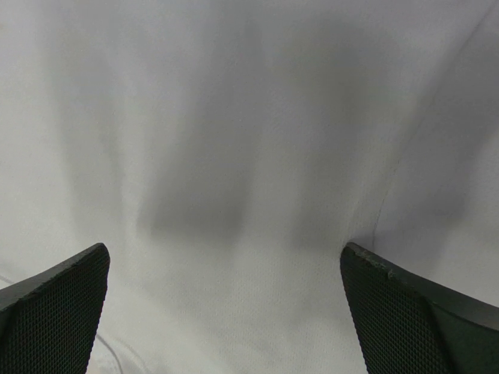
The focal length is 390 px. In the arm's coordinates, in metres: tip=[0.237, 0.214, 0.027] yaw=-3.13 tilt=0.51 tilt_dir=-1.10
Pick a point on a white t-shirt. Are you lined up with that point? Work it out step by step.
White t-shirt: at (219, 130)
Spot straight below the gripper: (235, 233)
Error right in the picture: about -0.006 m
Error up in the picture: about 0.043 m
Picture right, in the arm's axes = (cos(yaw), sin(yaw)) = (cos(-3.13), sin(-3.13)) = (-1.000, -0.012)
Picture up, in the arm's axes = (-sin(yaw), cos(yaw)) = (0.012, -1.000)
Move = error right * picture right + error up * picture up = -0.006 * (-1.000, -0.012) + 0.043 * (0.012, -1.000) = (0.007, -0.043) m
Target = tip + move = (0.237, 0.214) + (0.007, -0.043) = (0.244, 0.171) m
Distance to move = sqrt(0.007^2 + (-0.043)^2) = 0.044 m
Lined up (within 0.02 m)? 0.044 >= 0.02, so no
